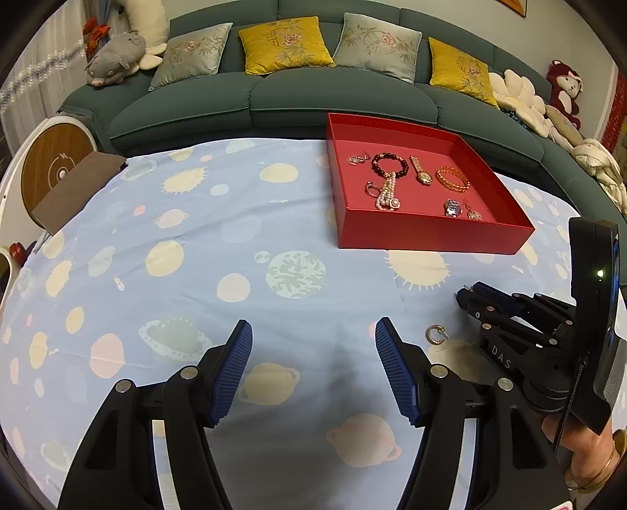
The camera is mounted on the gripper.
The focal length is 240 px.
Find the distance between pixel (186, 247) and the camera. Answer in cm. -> Approximately 22.1 cm
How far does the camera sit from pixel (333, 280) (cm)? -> Approximately 20.6 cm
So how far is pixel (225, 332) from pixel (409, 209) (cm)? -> Approximately 23.5 cm
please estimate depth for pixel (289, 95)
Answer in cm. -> Approximately 69.0 cm
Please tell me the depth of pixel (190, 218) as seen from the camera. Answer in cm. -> Approximately 24.5 cm
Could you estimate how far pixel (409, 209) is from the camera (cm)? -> Approximately 26.8 cm
